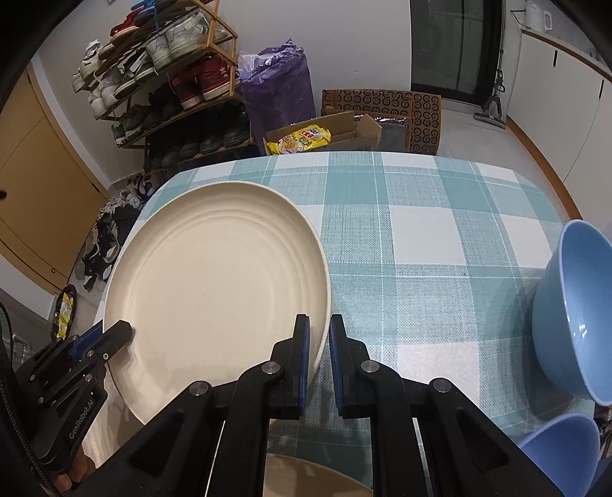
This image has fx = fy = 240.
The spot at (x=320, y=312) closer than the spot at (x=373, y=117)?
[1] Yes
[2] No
[1] Yes

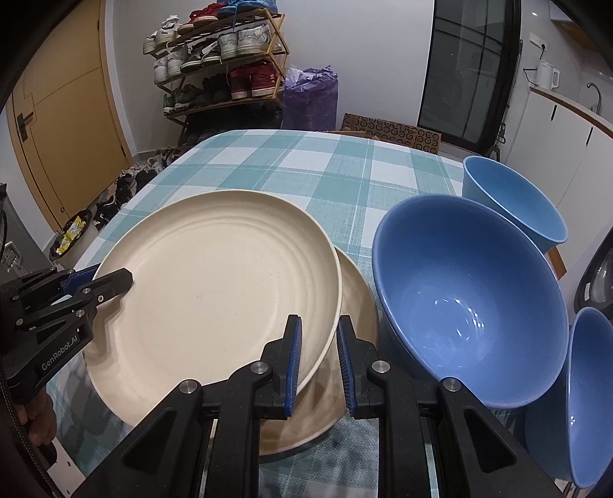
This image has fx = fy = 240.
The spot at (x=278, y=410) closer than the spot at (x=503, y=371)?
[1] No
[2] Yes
[2] Yes

